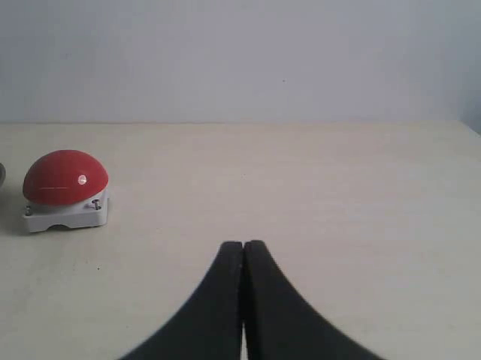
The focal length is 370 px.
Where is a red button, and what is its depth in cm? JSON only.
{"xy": [65, 178], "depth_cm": 39.1}
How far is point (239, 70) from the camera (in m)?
0.636
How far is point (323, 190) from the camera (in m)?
0.500
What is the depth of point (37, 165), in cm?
39.6
